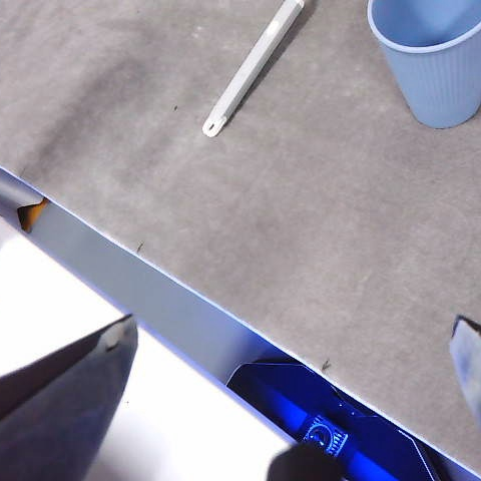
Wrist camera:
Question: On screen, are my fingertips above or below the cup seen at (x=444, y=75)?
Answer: below

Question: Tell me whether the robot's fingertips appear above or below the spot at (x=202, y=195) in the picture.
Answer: below

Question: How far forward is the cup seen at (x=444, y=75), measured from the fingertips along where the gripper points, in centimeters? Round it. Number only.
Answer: 20

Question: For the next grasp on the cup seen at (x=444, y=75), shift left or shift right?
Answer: right

